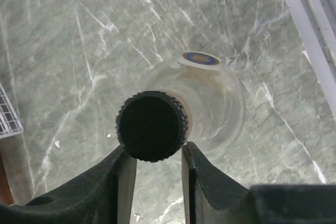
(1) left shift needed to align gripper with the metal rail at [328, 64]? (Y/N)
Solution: N
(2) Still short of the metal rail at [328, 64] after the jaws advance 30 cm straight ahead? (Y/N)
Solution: N
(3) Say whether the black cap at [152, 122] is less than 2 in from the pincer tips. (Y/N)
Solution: Y
